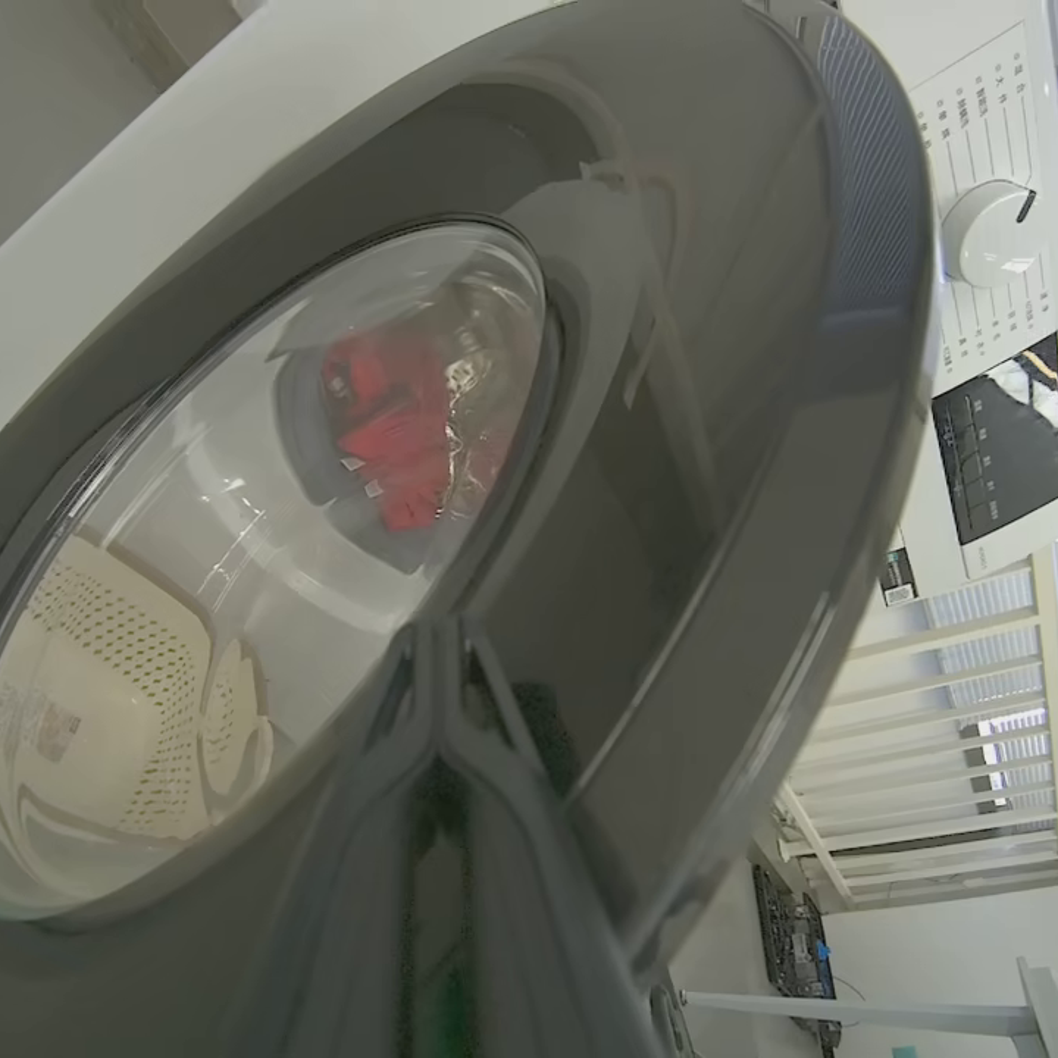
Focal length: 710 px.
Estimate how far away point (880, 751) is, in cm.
171.5
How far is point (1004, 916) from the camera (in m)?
1.847
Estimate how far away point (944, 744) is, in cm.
168.1
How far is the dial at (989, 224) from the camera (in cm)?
36.9
